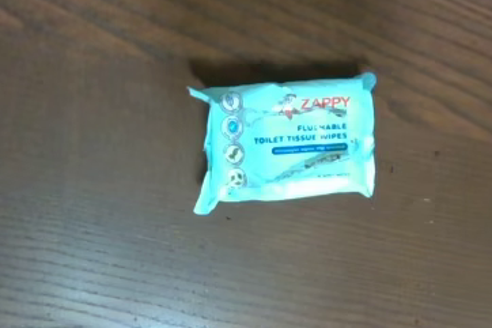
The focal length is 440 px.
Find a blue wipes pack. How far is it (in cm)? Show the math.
Position in the image: (290, 144)
Opposite edges: (206, 151), (372, 136)
Apparent span = √((372 - 206)² + (151 - 136)²) = 167 px
Actual span ≈ 10.8 cm
Depth = focal length · actual span / apparent span = 440 · 10.8 / 167 = 28.5 cm
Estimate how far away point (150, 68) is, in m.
0.28
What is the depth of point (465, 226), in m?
0.35
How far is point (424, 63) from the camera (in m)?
0.32
